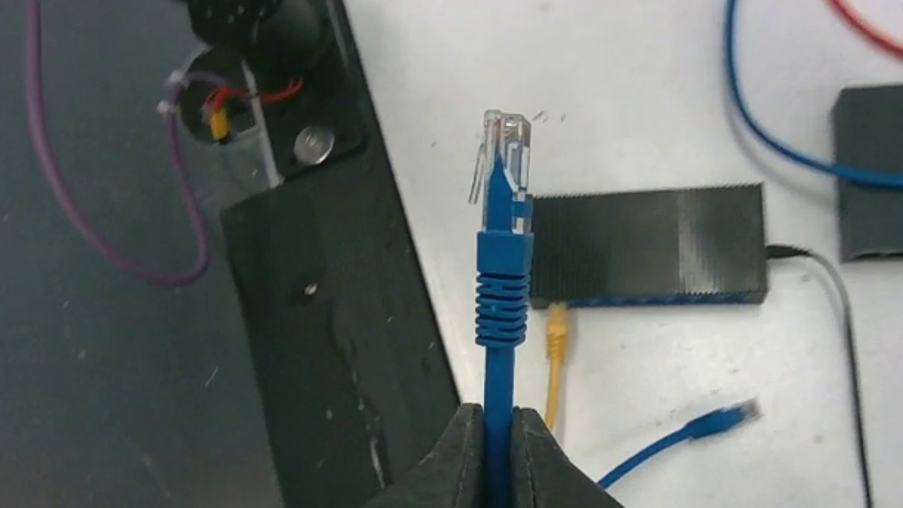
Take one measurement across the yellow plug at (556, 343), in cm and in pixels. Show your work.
Actual size ≈ 7.2 cm
Endpoints: (555, 419), (557, 302)
Apparent size = √((557 − 555)² + (419 − 302)²) = 117 px
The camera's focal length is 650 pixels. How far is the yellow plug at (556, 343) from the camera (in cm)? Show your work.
Distance from the camera = focal length × actual size / apparent size = 650 × 7.2 / 117 = 40.0 cm
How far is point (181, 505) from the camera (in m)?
0.44
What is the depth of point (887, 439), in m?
0.36
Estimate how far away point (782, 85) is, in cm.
40.3
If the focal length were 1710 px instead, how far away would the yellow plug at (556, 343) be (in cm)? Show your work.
Distance from the camera = focal length × actual size / apparent size = 1710 × 7.2 / 117 = 105.2 cm
